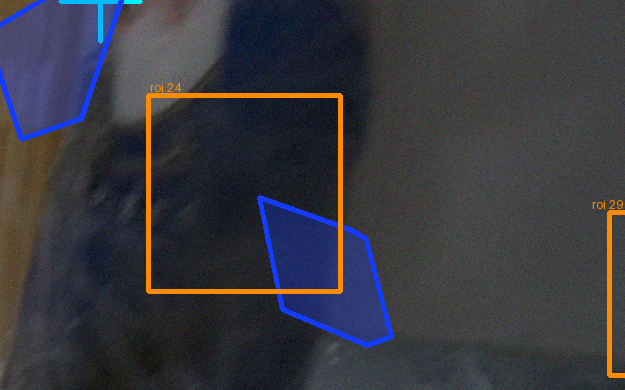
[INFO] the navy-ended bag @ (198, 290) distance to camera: 88mm
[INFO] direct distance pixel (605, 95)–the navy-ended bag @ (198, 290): 72mm
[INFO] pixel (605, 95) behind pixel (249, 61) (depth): 20mm
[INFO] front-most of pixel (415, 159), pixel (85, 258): pixel (85, 258)
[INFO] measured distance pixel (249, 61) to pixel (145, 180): 24mm
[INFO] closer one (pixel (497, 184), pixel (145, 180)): pixel (145, 180)
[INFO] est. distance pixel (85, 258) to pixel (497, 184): 75mm
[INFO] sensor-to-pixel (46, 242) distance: 100mm
